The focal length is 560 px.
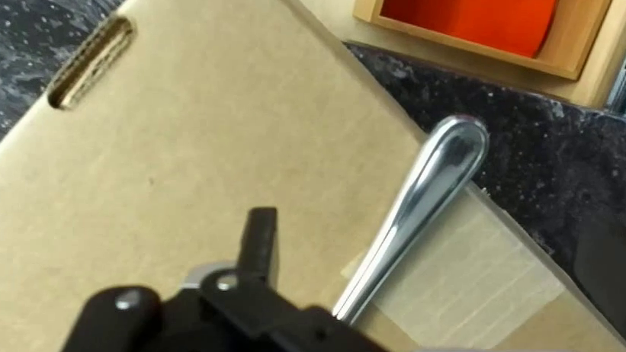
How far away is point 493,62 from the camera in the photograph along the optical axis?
15.55 inches

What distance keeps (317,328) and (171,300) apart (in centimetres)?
4.0

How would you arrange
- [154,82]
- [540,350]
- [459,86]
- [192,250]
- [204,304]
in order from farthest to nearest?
[459,86] → [540,350] → [192,250] → [154,82] → [204,304]

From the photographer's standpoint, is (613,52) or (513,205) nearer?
(513,205)

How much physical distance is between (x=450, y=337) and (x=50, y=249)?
6.19 inches

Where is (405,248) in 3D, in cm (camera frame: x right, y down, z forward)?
(3.4, 2.7, 20.8)

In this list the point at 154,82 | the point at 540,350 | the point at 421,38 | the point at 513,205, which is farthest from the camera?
the point at 421,38

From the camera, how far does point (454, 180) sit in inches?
7.94

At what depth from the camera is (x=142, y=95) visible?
0.183 metres

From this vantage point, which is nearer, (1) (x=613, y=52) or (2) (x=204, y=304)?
(2) (x=204, y=304)

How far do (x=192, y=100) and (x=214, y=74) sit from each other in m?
0.011

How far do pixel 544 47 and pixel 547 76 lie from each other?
35 mm

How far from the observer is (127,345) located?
0.316 ft

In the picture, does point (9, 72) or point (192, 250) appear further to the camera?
point (9, 72)

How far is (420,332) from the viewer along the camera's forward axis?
0.228m

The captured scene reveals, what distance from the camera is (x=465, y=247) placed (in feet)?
0.712

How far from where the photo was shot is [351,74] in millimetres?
188

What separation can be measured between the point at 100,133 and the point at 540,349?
0.645 feet

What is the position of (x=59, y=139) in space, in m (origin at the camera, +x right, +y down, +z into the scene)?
(-0.083, -0.012, 0.185)

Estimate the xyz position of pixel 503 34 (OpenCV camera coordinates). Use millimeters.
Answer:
(142, -106, 414)

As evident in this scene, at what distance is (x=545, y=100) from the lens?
11.38 inches

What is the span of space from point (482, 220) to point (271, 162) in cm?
8.5

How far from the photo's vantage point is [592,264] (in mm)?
152
